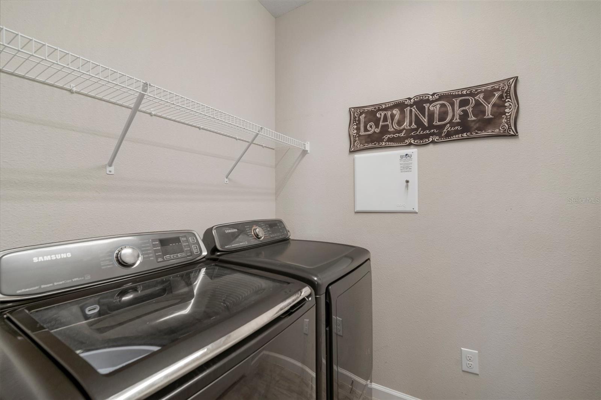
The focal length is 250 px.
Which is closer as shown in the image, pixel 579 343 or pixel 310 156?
pixel 579 343

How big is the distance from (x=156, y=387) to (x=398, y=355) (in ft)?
5.34

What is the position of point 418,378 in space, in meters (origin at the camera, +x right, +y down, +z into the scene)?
(0.73, 1.11, 1.54)

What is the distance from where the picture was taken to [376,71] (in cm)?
171

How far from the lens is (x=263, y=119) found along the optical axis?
2.00 metres

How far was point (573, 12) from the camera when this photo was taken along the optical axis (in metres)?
1.22

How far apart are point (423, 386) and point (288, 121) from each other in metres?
2.07

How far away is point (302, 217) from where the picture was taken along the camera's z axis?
200cm

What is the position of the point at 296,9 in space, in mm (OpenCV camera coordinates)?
(-36, -1569, 2061)

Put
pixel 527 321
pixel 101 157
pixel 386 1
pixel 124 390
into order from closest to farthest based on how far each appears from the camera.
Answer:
pixel 124 390, pixel 101 157, pixel 527 321, pixel 386 1

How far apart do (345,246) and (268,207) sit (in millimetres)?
824

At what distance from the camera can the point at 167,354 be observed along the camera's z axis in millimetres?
464

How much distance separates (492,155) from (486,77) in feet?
1.43

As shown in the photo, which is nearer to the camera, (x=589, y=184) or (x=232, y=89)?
(x=589, y=184)

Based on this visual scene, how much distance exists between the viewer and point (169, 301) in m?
0.72

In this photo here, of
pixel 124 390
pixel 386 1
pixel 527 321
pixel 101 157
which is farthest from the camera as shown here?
pixel 386 1

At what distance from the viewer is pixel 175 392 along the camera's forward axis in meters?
0.45

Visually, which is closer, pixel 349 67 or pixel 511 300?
pixel 511 300

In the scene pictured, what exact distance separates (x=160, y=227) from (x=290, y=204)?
1025 millimetres

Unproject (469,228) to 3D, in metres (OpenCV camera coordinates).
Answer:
(0.97, 0.16, 1.43)

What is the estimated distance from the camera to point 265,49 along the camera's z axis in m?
2.06

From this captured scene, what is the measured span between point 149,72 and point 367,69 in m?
1.34

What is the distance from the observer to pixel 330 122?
1881 mm
